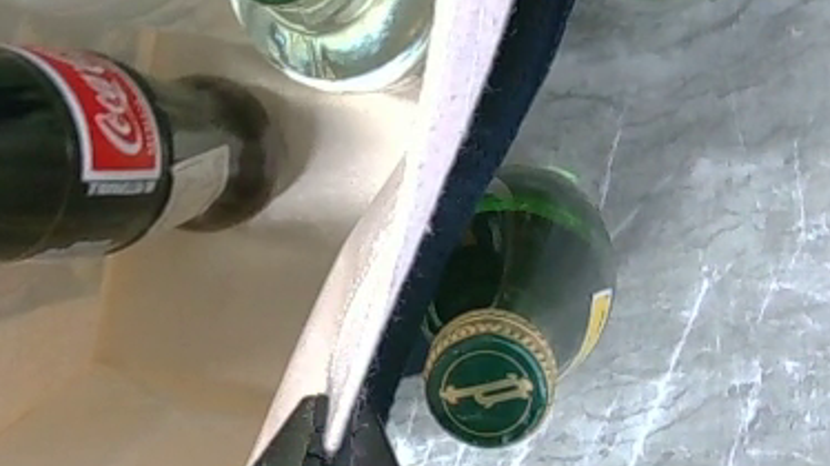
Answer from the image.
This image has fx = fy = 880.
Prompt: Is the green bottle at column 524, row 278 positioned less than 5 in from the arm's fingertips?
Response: Yep.

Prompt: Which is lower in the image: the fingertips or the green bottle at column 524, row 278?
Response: The fingertips.

